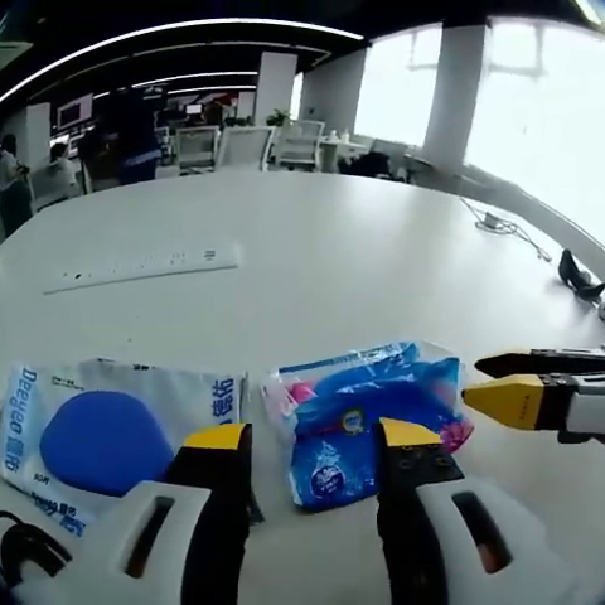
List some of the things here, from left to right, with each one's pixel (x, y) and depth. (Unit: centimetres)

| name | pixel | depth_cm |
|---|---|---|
| white office chair | [195, 148] | 226.6 |
| white power strip | [227, 255] | 33.3 |
| white office chair | [240, 148] | 159.4 |
| green potted plant | [277, 117] | 265.7 |
| white office chair | [299, 141] | 259.5 |
| blue tissue pack | [333, 460] | 14.1 |
| black cable | [503, 227] | 72.2 |

